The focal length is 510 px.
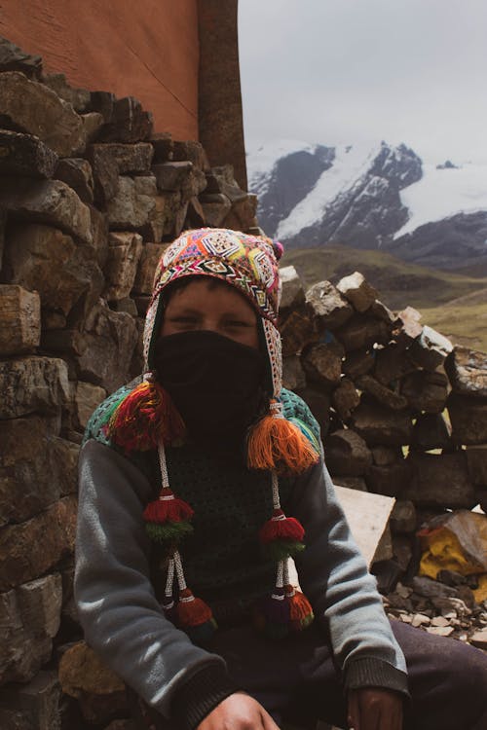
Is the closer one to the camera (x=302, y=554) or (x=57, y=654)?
(x=302, y=554)

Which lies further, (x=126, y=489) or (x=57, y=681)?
(x=57, y=681)

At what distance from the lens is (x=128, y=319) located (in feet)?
9.58

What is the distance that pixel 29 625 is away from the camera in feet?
7.08

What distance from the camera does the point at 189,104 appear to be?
439 cm

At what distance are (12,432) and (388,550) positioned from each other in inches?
123

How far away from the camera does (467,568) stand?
13.7 feet

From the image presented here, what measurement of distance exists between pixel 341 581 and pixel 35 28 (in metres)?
2.92

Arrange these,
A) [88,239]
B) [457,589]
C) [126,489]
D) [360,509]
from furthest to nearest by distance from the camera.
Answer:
[457,589]
[360,509]
[88,239]
[126,489]

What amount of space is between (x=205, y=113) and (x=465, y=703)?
4.61m

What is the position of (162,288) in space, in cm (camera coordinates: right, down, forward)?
(-21, -20, 134)

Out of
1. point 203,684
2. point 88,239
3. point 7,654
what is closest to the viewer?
point 203,684

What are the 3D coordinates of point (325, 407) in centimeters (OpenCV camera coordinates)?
(74, 38, 461)

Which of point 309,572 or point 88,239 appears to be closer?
point 309,572

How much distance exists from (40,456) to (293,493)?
1272 mm

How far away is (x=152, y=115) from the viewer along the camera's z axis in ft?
11.1

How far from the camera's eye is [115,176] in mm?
2934

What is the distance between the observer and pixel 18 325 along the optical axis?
2.09m

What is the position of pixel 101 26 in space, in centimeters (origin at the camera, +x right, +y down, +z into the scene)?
(-87, -207, 315)

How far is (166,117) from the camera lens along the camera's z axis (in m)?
3.97

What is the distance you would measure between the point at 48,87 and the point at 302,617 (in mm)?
2649

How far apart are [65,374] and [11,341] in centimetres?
32

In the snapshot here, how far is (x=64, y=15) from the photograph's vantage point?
281 centimetres
